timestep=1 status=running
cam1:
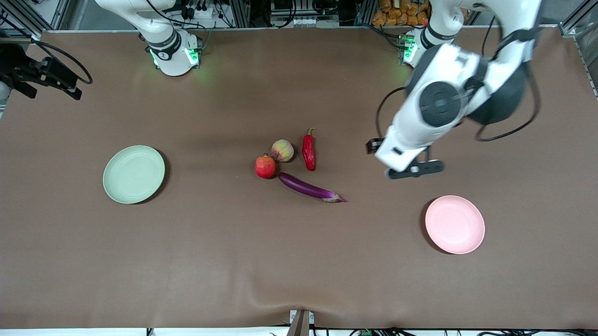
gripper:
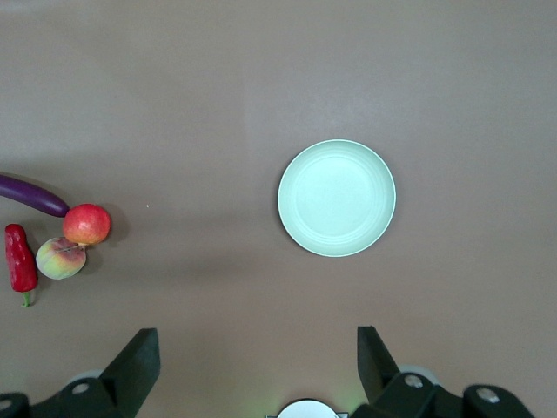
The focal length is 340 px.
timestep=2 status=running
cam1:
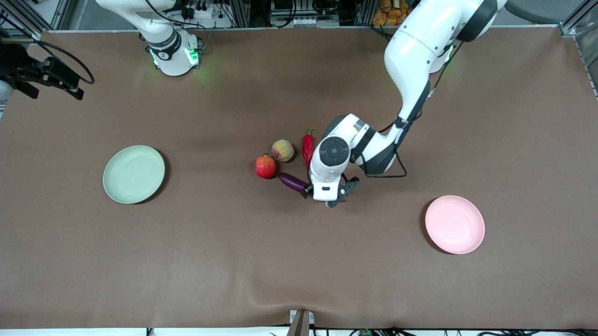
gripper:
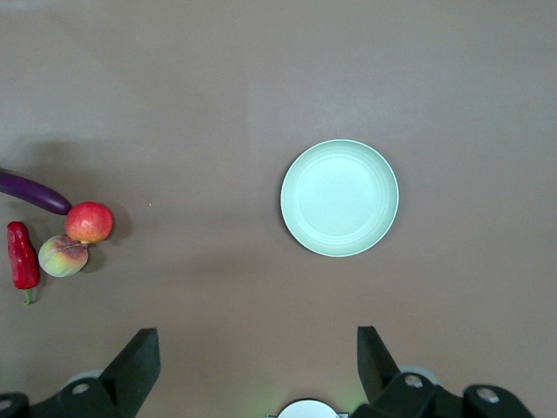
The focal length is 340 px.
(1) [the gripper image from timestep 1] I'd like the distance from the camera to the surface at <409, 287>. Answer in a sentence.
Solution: The distance between the lens and the surface at <409, 287> is 698mm.
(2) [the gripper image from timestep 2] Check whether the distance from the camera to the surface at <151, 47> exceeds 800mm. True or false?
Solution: false
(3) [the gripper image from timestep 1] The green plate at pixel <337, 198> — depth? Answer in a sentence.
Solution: As far as I can tell, the green plate at pixel <337, 198> is 664mm from the camera.
